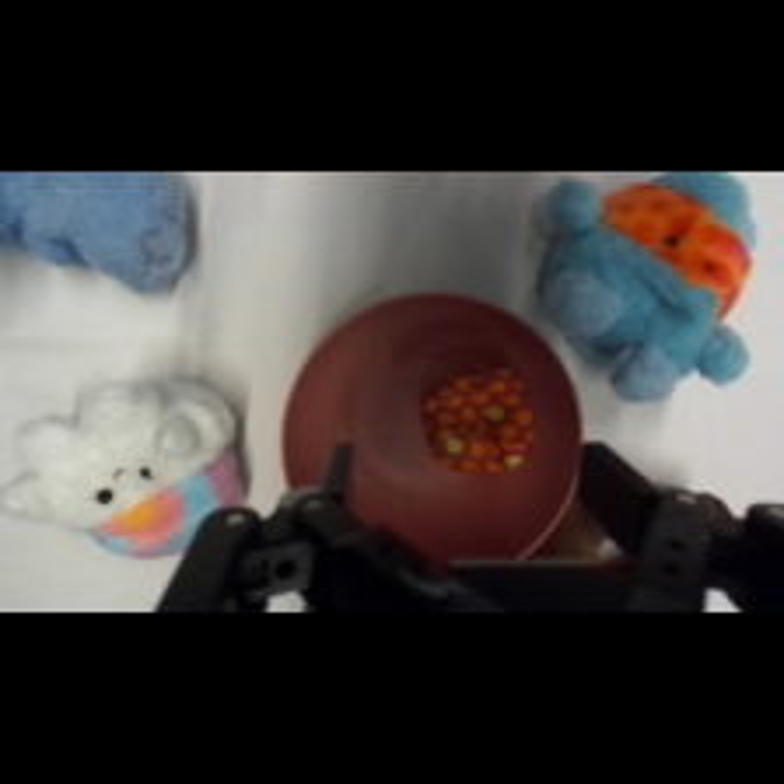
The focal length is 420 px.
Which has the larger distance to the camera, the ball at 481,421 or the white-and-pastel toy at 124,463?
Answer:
the ball
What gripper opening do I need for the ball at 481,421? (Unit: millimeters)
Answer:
roughly 73 millimeters
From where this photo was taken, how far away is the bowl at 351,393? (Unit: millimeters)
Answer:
roughly 289 millimeters
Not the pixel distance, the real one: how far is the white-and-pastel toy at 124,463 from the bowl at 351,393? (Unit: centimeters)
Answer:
roughly 14.2 centimeters
